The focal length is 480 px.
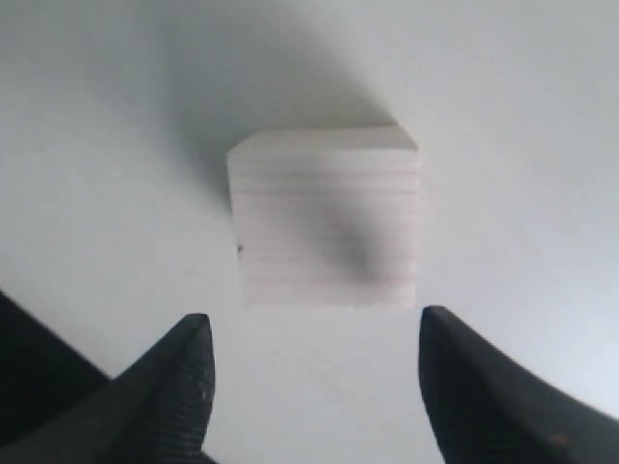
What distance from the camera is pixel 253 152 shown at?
0.422 ft

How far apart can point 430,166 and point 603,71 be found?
0.062 metres

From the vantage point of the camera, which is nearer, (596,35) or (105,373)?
(596,35)

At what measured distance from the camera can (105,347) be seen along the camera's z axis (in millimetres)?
212

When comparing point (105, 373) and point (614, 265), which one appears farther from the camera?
point (105, 373)

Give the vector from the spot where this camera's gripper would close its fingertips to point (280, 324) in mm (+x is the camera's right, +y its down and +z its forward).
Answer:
(-13, 13, 82)

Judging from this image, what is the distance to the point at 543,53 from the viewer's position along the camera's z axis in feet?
0.519

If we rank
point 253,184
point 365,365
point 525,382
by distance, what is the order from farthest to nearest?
point 365,365 → point 253,184 → point 525,382

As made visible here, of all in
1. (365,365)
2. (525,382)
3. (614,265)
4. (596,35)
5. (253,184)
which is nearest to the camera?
(525,382)

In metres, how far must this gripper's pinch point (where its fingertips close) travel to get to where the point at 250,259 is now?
0.032

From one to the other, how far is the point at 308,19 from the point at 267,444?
0.186m

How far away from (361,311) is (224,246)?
0.204 feet

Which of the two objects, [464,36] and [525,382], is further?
[464,36]

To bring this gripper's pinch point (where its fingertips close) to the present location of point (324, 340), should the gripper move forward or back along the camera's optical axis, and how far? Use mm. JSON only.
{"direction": "forward", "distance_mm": 83}

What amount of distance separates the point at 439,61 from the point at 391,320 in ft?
0.338

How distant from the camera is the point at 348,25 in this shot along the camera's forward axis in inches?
6.24

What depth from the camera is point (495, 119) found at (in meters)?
0.167

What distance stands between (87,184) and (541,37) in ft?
0.557

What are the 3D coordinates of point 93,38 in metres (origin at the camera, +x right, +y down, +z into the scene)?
(-0.074, -0.060, 0.165)

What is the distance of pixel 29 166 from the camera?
0.184m

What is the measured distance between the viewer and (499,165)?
172 mm

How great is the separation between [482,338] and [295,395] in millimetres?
135

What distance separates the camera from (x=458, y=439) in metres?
0.095

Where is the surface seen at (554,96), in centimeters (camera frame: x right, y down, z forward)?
(8.3, -4.0, 16.3)

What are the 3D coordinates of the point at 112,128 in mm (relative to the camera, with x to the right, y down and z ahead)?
(-72, -32, 176)

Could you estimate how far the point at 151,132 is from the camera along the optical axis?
0.176 metres

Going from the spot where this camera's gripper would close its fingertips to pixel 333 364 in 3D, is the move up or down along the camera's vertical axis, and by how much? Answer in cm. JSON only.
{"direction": "down", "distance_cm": 3.2}
